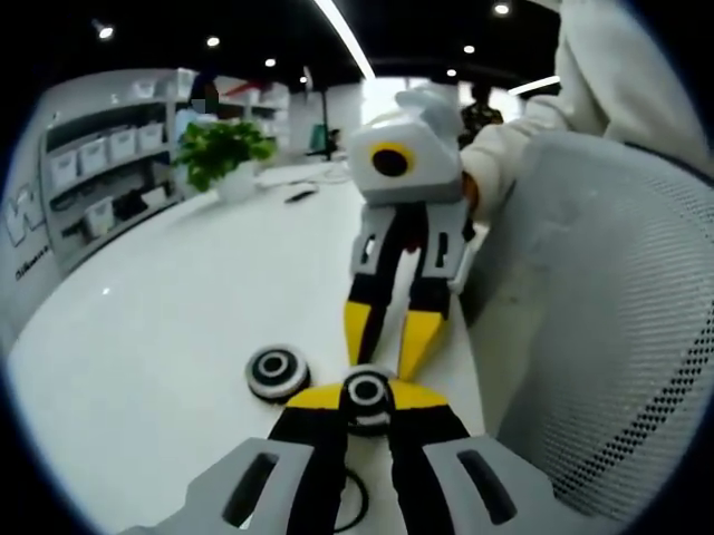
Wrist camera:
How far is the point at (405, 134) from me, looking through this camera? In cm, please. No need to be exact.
12 centimeters

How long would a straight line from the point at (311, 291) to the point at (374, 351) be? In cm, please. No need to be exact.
10 centimeters

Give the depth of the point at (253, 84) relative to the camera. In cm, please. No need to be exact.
280 centimeters

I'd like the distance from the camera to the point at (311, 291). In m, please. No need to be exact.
0.24 meters

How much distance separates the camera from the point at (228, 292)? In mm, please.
238 millimeters

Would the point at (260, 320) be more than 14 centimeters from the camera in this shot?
yes

